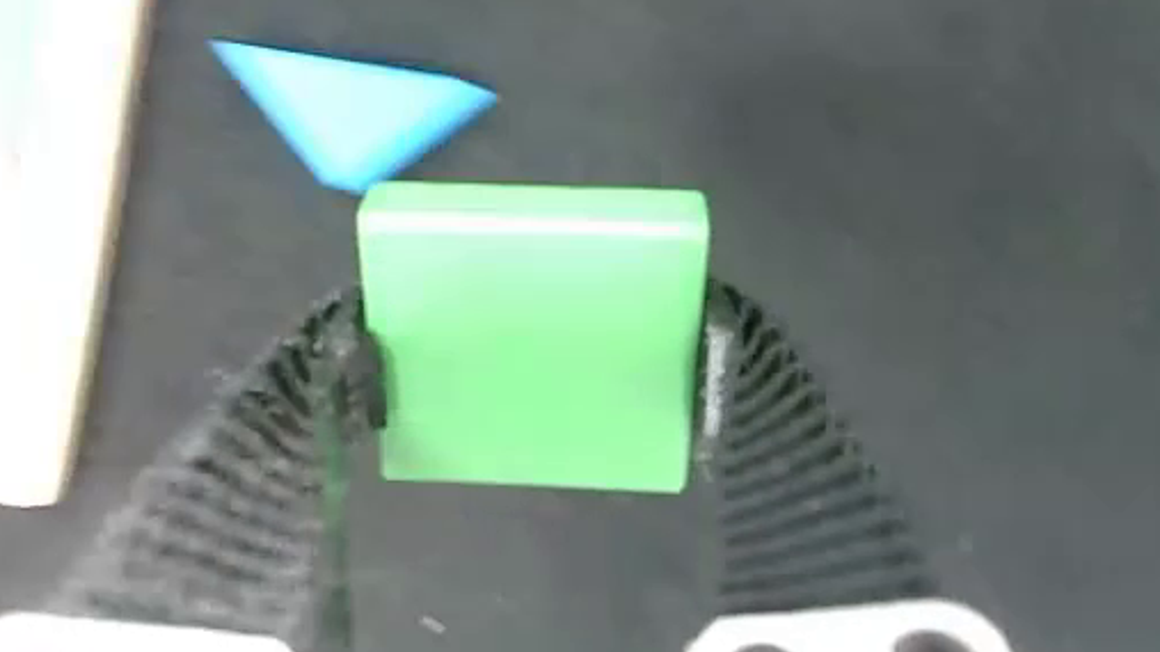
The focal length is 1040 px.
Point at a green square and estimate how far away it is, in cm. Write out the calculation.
Pixel: (531, 351)
Edges: (370, 332), (699, 342)
Size in the image = √((699 - 370)² + (342 - 332)²) = 329 px
Actual size ≈ 3.8 cm
Distance from the camera = focal length × actual size / size in the image = 1040 × 3.8 / 329 = 12.0 cm
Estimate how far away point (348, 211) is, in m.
0.21
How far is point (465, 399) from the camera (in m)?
0.12
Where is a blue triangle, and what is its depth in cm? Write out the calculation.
Pixel: (353, 108)
Edges: (335, 188), (355, 61)
Size in the image = √((355 - 335)² + (188 - 61)²) = 129 px
Actual size ≈ 2.5 cm
Distance from the camera = focal length × actual size / size in the image = 1040 × 2.5 / 129 = 20.2 cm
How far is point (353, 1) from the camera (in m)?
0.21
